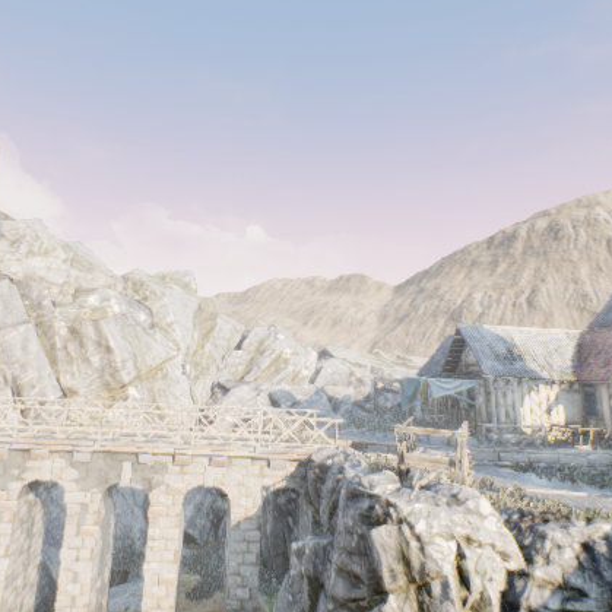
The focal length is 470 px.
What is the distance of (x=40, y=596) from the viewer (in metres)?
20.7

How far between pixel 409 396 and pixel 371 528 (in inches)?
715

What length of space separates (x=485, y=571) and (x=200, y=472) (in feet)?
36.0

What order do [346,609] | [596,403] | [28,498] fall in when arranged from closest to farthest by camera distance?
[346,609] < [28,498] < [596,403]

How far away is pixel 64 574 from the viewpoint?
650 inches

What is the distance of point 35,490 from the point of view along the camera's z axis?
60.3 ft

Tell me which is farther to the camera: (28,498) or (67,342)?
(67,342)

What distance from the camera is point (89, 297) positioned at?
3457cm

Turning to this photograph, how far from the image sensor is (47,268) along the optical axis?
1289 inches

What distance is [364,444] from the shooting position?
22299mm

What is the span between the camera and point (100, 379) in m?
32.2

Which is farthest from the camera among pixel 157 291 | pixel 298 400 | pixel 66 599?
pixel 157 291

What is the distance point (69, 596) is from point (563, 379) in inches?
1021

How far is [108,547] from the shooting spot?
19461 mm

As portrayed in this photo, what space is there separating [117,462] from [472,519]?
1257 cm

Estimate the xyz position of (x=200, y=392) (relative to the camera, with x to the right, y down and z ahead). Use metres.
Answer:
(-8.41, 6.65, 36.41)

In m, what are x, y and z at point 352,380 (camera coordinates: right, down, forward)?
(3.77, 6.39, 42.77)

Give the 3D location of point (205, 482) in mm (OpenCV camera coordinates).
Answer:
(-3899, 6584, 17826)

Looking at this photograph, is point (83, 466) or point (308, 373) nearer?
point (83, 466)

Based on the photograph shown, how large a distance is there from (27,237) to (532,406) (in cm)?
3557

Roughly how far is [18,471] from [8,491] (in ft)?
2.47

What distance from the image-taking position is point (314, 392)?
37572 millimetres

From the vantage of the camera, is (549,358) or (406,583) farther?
(549,358)
